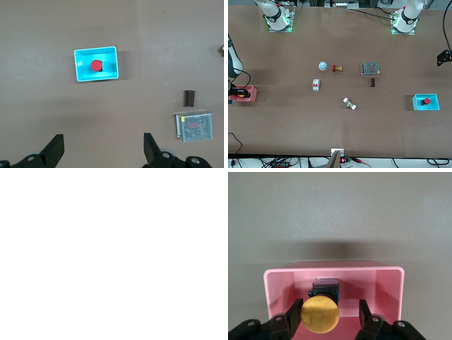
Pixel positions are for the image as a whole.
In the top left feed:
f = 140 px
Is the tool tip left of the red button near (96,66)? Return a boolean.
false
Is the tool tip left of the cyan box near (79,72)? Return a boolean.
false
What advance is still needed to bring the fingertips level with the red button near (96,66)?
Approx. 30.3 cm.
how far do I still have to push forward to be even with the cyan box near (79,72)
I'd say 34.2 cm.
